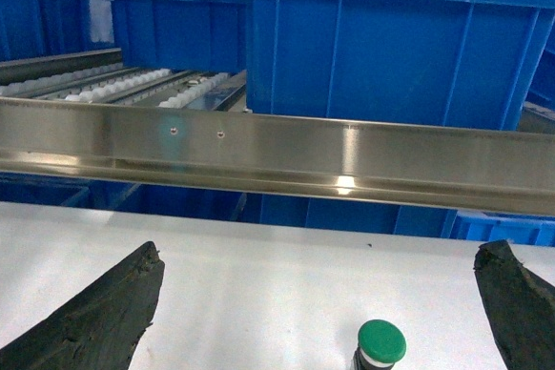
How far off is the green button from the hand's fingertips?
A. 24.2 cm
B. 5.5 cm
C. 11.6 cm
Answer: A
